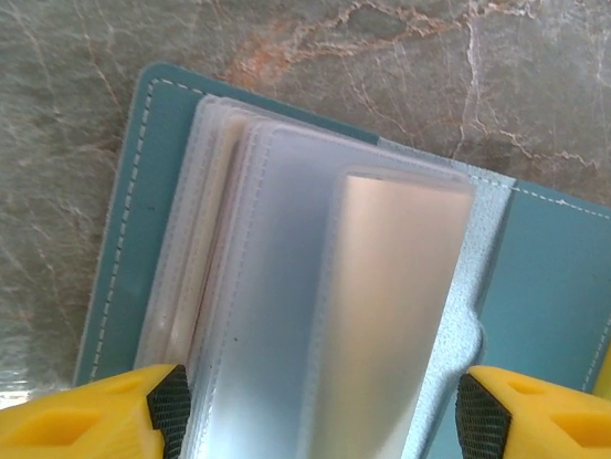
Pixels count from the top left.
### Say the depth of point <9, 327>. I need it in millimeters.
about 94 millimetres

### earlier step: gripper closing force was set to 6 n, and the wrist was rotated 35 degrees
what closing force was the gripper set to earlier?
the gripper closing force was set to 6 n.

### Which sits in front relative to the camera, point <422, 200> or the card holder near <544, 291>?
point <422, 200>

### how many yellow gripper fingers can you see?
two

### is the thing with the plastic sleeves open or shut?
it's open

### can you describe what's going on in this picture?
a teal card holder with white stitching is lying on a grey-green stone-look surface with pale and rusty veins. it has a stack of clear plastic sleeves inside, and a pale beige piece shows through the top one. two yellow gripper fingers with dark pads reach in from the bottom corners.

